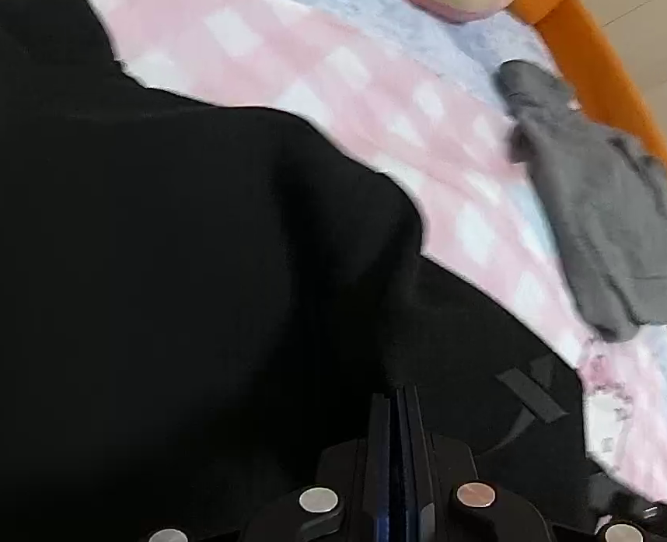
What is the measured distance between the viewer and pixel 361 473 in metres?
0.09

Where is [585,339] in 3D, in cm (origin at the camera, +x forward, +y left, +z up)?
(37.0, -21.6, -5.9)

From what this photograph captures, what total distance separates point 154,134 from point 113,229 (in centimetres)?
3.7

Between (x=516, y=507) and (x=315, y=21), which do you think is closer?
(x=516, y=507)

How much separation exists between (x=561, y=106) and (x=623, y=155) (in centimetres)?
10.6

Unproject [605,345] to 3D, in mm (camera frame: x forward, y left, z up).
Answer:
(397, -255, -70)

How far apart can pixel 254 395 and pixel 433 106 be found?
312 millimetres

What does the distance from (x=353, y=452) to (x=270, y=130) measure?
0.416 feet

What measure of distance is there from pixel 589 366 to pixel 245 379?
12.71 inches

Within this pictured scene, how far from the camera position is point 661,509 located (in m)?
0.17

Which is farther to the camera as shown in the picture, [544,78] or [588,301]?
[544,78]

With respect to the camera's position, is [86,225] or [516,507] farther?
[86,225]

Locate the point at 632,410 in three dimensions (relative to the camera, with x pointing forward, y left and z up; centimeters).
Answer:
(39.3, -29.3, -13.8)

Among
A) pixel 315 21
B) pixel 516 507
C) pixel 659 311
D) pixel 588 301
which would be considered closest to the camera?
pixel 516 507

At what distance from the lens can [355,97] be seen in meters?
0.31

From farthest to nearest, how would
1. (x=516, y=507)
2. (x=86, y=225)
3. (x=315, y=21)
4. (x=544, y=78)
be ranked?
1. (x=544, y=78)
2. (x=315, y=21)
3. (x=86, y=225)
4. (x=516, y=507)

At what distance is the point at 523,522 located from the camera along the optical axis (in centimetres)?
6.3

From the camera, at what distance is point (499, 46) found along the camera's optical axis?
647mm

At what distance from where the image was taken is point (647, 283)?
44.9cm

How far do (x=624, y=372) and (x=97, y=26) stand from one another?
1.663 feet

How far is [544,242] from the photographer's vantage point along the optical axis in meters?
0.38

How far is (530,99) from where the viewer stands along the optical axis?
52.7cm

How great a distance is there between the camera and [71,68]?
0.17m
